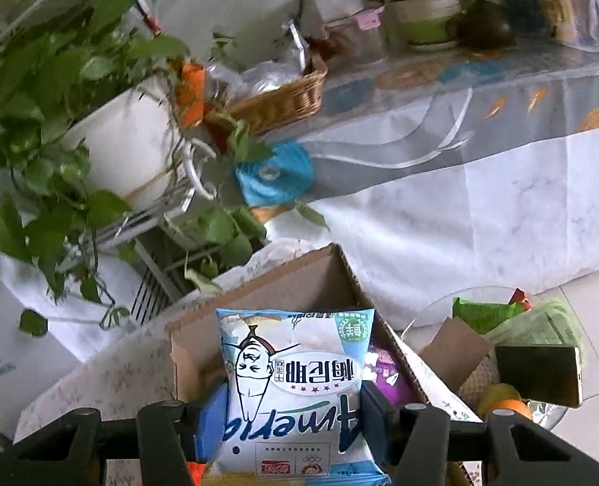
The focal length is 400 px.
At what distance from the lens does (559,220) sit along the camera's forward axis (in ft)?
1.852

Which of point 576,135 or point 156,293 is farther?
point 156,293

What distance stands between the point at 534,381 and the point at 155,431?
491 mm

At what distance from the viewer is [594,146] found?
1.585 ft

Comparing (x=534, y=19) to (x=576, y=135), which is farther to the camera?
(x=534, y=19)

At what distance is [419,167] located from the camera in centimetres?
52.3

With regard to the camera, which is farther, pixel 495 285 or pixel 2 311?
pixel 495 285

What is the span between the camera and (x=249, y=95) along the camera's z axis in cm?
54.2

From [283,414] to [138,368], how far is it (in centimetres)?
44.8

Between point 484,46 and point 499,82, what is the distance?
0.178 meters

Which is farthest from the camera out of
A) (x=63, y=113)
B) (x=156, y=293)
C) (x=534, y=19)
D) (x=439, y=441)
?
(x=156, y=293)

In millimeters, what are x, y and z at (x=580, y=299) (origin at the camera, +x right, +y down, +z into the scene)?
(524, 87, 605)

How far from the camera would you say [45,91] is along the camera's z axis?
34.2 centimetres

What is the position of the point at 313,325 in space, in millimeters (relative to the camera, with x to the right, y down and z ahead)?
(5, 26, 127)

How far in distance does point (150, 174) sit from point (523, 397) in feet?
1.871

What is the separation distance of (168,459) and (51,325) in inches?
22.69

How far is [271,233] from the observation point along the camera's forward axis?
0.587 meters

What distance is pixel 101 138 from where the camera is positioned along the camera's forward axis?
1.415 ft

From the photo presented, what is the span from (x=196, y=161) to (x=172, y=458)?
0.507m

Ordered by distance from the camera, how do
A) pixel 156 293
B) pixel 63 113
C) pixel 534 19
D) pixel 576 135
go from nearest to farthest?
pixel 63 113 → pixel 576 135 → pixel 534 19 → pixel 156 293

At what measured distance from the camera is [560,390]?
1.219 feet

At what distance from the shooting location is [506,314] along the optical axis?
1.642ft

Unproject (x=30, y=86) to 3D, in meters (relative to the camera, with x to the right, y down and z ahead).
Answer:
(-0.289, -0.182, 0.341)
